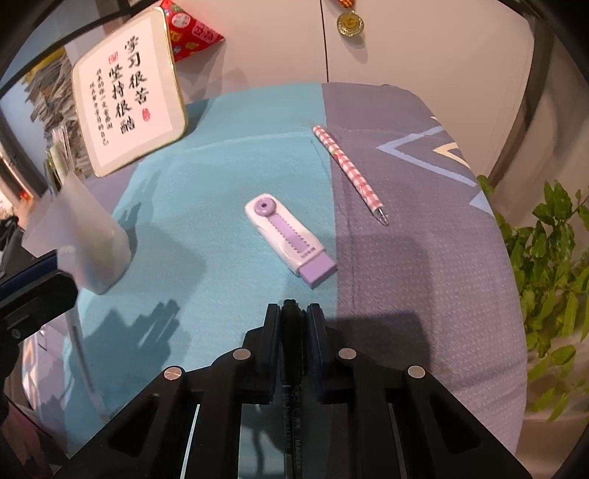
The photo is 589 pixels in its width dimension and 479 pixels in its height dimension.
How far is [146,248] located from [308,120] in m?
0.22

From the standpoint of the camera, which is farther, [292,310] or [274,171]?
[274,171]

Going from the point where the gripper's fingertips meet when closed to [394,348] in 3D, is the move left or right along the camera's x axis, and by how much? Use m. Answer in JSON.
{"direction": "right", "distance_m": 0.057}

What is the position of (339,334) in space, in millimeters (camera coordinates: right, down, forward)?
(21, 37, 94)

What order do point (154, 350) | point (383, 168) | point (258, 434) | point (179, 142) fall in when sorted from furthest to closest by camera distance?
point (179, 142)
point (383, 168)
point (154, 350)
point (258, 434)

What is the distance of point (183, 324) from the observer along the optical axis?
13.5 centimetres

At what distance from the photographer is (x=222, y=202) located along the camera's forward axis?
185mm

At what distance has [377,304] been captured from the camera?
12.7cm

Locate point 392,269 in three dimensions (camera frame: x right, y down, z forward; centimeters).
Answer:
(6.5, 1.1, 13.6)

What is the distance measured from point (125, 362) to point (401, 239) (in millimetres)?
224

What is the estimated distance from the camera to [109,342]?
130mm

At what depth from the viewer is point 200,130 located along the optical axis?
0.867 ft

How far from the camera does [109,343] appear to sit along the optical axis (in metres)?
0.13

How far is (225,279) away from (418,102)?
14.27 inches

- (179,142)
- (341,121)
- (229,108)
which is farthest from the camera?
(229,108)

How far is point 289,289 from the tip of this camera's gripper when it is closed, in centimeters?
1.7

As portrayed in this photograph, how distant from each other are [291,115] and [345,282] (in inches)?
8.73

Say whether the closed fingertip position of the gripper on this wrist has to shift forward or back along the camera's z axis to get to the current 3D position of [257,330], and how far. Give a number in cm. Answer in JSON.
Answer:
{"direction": "back", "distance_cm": 3.2}

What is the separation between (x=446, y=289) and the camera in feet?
0.41

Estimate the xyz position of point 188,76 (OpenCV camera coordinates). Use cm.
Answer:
(-28.2, -47.3, 42.8)

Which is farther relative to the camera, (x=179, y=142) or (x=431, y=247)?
(x=179, y=142)

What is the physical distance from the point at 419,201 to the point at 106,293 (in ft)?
0.94

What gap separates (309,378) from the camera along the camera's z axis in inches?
4.34

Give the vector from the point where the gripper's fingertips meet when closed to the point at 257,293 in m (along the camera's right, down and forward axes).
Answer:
(-0.023, -0.010, 0.012)

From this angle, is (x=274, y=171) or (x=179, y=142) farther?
(x=179, y=142)

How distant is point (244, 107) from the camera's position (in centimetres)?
28.1

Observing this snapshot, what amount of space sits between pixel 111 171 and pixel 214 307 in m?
0.31
